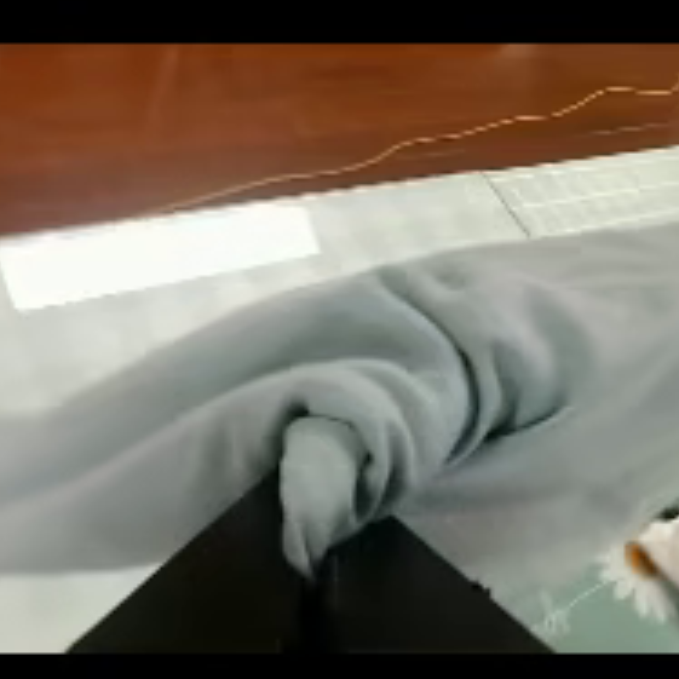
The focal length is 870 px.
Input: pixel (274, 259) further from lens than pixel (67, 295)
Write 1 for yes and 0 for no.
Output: 1
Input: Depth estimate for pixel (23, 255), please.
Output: That's 74 cm.
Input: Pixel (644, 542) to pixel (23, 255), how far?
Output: roughly 61 cm
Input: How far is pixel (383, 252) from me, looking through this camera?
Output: Maybe 92 cm.
